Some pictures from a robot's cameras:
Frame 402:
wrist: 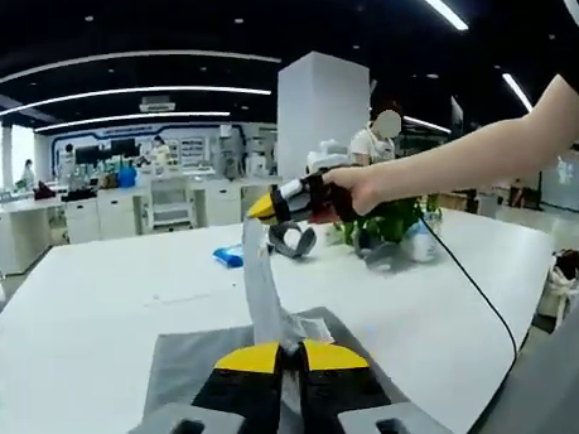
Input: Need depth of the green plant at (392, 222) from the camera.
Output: Maybe 770 millimeters.
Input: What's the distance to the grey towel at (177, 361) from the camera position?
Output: Looks like 365 millimeters.
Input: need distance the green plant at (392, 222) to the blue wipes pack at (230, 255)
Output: 501 millimeters or so.
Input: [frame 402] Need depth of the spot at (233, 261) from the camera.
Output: Approximately 767 millimeters.
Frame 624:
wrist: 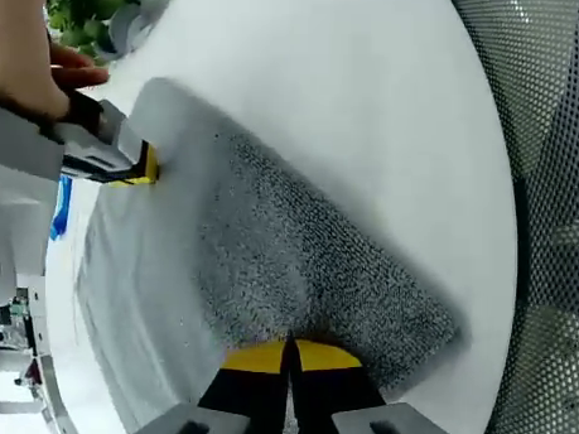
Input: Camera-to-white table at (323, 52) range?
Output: The depth is 138 millimeters.
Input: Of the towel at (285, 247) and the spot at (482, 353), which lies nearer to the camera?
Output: That's the spot at (482, 353).
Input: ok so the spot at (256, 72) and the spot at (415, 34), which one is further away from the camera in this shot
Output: The spot at (256, 72) lies farther out.
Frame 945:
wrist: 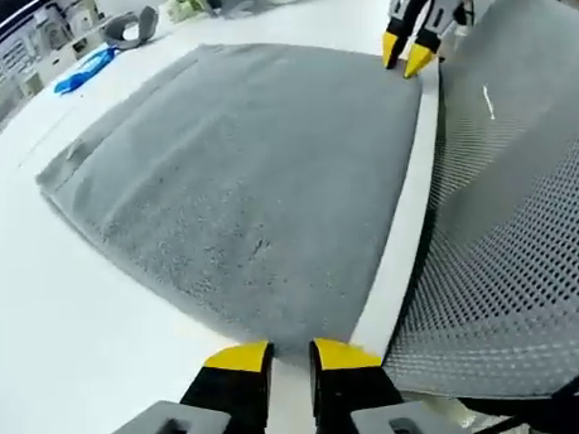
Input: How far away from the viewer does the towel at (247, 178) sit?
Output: Its depth is about 188 millimeters.
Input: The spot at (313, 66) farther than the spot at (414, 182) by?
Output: My estimate is 113 millimeters.
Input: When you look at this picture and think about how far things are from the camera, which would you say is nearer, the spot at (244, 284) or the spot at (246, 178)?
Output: Going with the spot at (244, 284).
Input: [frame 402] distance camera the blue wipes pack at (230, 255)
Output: I'd say 777 millimeters.
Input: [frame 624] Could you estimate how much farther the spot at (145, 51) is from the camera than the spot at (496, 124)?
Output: 252 millimeters behind.
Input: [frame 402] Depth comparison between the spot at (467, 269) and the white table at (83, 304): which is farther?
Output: The farther one is the spot at (467, 269).
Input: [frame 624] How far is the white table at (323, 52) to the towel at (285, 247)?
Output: ~116 millimeters
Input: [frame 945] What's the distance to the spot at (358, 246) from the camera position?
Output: It's about 155 millimeters away.
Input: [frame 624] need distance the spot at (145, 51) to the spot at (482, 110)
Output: I'd say 472 millimeters.
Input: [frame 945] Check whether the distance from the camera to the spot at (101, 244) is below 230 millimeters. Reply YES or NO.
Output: YES.
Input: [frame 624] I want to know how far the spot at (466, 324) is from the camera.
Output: 81 millimeters from the camera.
